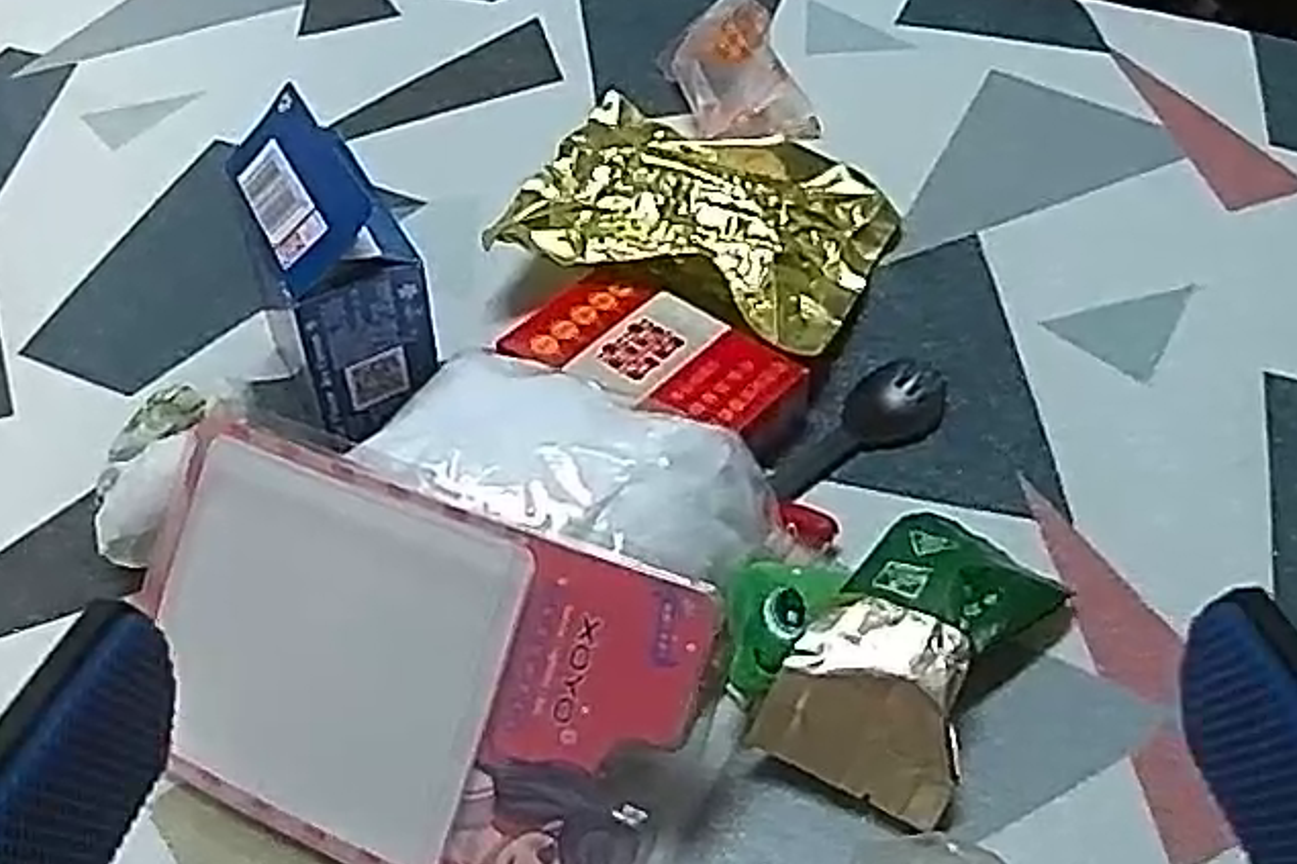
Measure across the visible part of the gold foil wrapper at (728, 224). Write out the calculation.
Real span ≈ 12.6 cm
Edges: (551, 159), (867, 275)
Span in the image = √((867 - 551)² + (275 - 159)²) = 337 px
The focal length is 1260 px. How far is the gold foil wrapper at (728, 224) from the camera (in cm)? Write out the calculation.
Distance from the camera = focal length · real span / span in the image = 1260 · 12.6 / 337 = 47.1 cm
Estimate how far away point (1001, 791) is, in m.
0.307
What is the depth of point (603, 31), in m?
0.610
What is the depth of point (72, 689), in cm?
9.1
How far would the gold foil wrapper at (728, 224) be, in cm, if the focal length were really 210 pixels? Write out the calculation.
Distance from the camera = focal length · real span / span in the image = 210 · 12.6 / 337 = 7.9 cm
